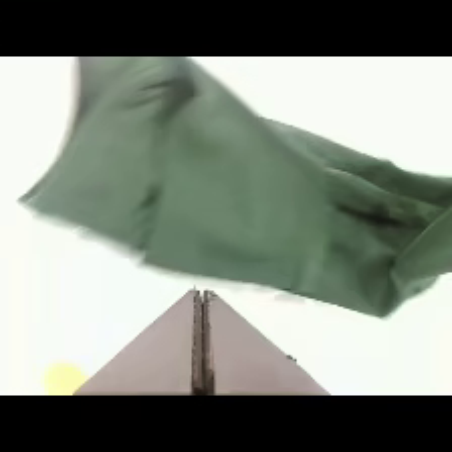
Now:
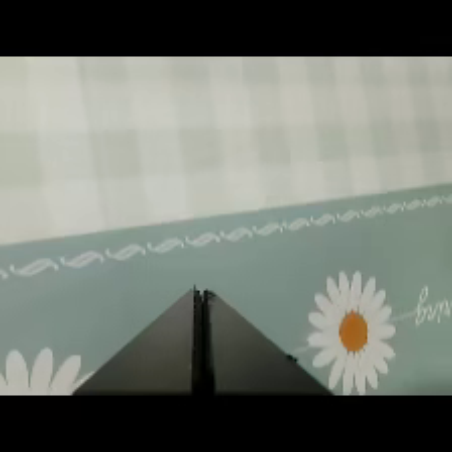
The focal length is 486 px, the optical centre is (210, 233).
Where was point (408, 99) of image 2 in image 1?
out of view
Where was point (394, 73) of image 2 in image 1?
out of view
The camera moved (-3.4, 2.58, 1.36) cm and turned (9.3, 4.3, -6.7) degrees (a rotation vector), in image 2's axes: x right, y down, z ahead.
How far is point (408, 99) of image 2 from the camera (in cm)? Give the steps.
Same point in image 1: out of view, so can't triangulate
Estimated depth: about 55.4 cm
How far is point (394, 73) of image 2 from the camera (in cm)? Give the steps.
Same point in image 1: out of view, so can't triangulate
Estimated depth: about 54.5 cm
